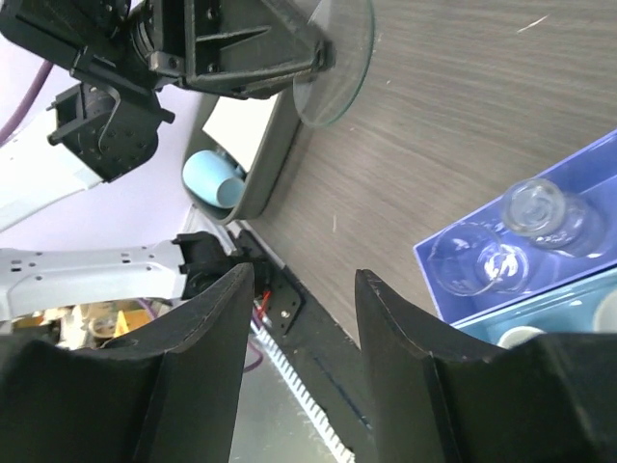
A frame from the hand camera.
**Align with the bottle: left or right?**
right

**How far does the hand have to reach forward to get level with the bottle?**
7.3 cm

